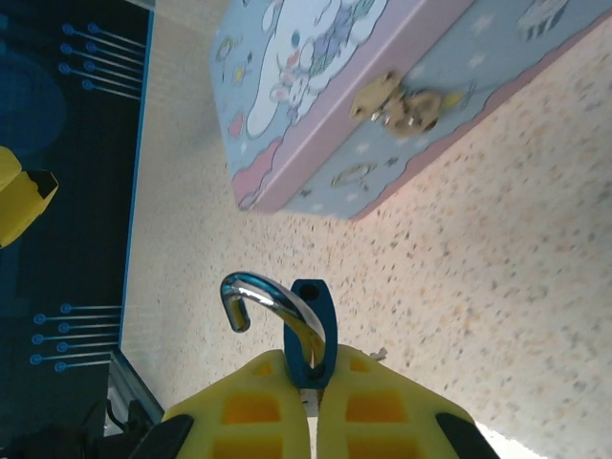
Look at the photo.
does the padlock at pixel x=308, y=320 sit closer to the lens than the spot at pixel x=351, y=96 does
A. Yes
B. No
A. Yes
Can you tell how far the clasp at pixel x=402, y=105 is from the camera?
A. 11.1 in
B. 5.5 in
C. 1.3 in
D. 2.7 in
B. 5.5 in
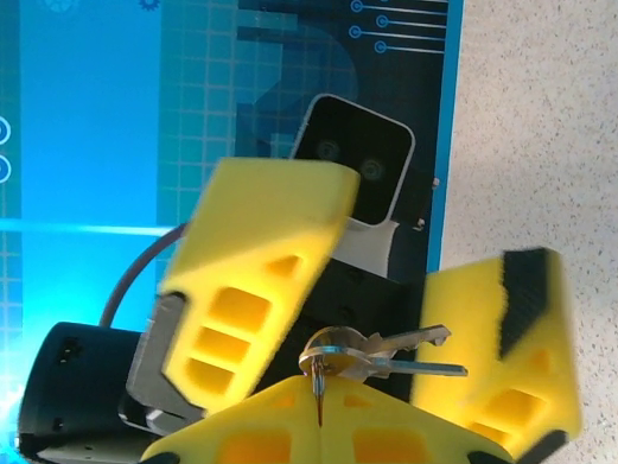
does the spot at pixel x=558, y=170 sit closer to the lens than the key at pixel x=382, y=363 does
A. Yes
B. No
B. No
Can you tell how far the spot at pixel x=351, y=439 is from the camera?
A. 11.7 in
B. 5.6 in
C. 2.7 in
C. 2.7 in
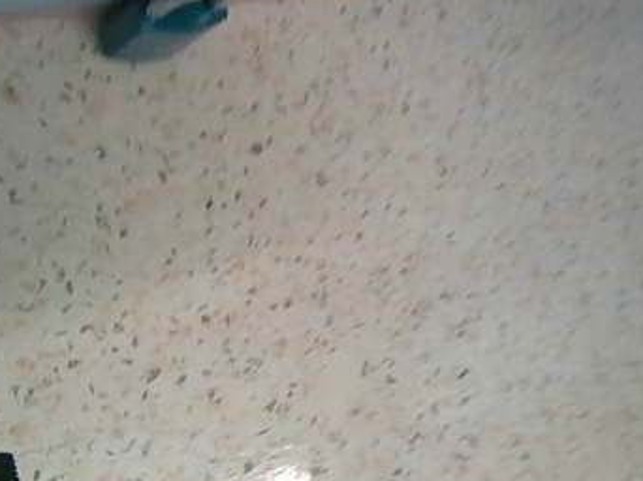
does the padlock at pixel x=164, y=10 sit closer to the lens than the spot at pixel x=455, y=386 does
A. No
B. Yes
B. Yes
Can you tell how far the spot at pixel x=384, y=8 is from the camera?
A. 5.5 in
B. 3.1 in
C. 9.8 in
C. 9.8 in
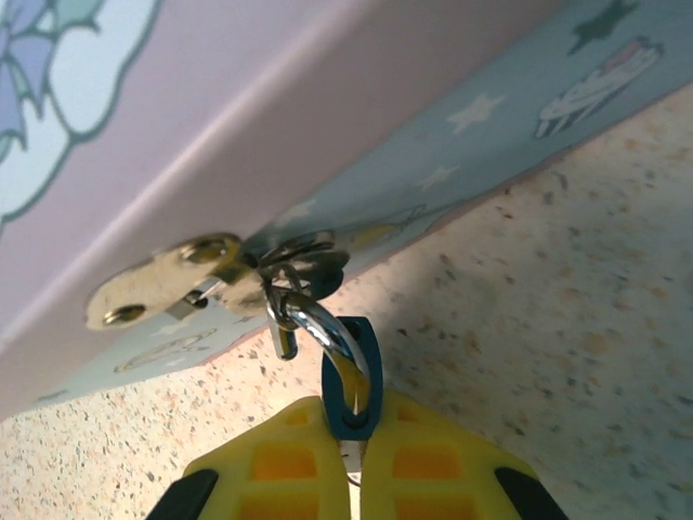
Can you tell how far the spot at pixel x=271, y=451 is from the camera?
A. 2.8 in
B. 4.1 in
A. 2.8 in
